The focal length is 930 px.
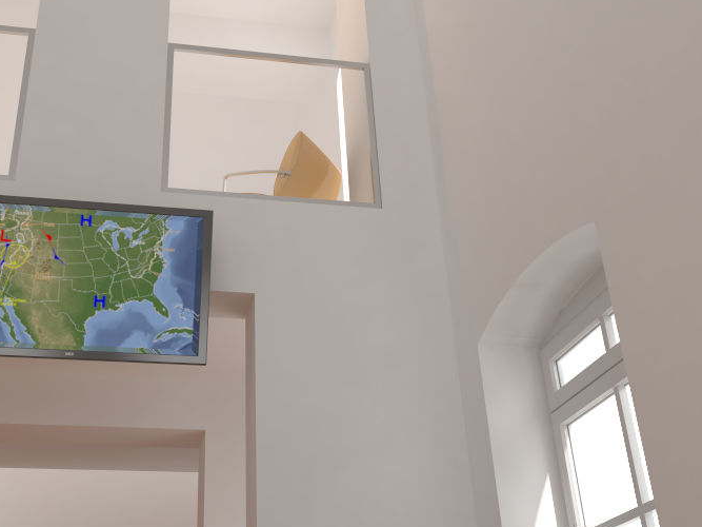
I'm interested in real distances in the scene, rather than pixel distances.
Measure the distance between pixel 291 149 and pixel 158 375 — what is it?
252 cm

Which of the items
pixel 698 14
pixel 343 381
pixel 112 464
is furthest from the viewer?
pixel 112 464

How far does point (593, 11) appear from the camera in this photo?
3904mm

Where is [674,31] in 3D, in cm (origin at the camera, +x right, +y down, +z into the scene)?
(113, -82, 332)

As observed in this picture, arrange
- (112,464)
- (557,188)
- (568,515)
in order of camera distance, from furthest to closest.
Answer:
(112,464), (568,515), (557,188)

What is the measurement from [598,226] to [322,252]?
1.91m

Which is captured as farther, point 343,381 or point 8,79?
point 8,79

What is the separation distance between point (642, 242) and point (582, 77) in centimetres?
87

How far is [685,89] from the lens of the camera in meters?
3.24

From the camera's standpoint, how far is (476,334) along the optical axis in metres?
4.94

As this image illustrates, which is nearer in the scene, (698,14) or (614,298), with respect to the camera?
(698,14)

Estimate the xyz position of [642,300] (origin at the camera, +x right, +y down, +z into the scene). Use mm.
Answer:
(1043, 132, 3432)

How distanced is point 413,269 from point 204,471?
2676 millimetres

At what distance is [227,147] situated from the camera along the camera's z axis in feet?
18.1

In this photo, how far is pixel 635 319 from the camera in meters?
3.47

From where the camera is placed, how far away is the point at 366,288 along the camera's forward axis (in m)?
5.27

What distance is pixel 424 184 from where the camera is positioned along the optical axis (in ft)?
18.7

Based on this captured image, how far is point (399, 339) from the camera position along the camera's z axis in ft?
17.0

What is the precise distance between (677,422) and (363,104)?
3261mm

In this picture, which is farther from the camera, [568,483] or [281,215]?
[281,215]

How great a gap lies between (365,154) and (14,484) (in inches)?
269

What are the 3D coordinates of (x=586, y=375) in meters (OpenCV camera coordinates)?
(1.10, 0.52, 4.46)

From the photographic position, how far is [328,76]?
593 cm
